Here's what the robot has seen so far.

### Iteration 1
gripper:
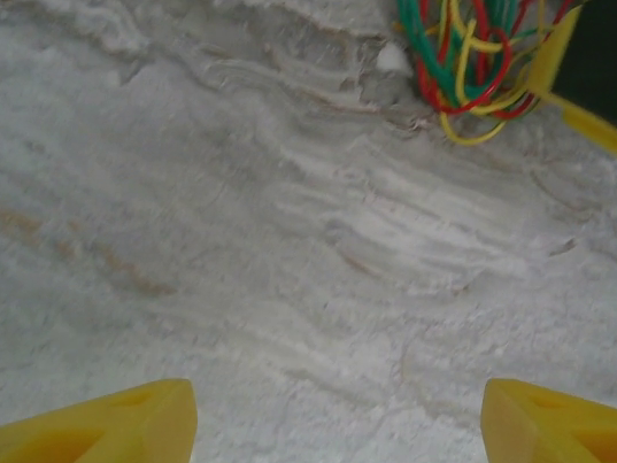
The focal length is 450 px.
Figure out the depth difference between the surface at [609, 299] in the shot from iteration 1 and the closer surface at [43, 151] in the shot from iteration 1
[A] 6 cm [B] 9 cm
B
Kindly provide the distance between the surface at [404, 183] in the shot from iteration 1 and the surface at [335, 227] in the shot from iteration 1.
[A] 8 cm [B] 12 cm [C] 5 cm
C

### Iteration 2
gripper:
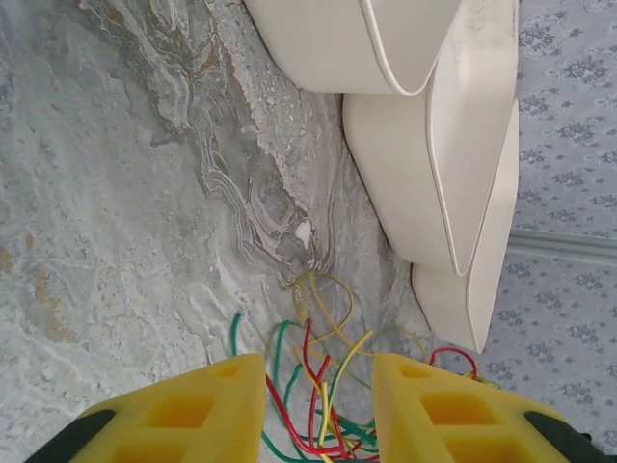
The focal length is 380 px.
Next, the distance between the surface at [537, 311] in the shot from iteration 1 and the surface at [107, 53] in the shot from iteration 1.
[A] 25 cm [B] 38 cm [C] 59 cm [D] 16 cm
A
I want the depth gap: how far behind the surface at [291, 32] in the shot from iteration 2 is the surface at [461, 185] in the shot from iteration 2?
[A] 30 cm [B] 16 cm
A
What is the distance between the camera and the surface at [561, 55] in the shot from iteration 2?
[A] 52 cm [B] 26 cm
A
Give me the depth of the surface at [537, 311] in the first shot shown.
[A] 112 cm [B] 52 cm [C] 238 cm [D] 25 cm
D
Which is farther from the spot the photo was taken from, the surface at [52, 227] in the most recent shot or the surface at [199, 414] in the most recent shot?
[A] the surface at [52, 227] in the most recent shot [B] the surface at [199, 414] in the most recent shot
A
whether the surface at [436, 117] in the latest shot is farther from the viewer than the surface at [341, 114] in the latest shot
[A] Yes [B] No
A
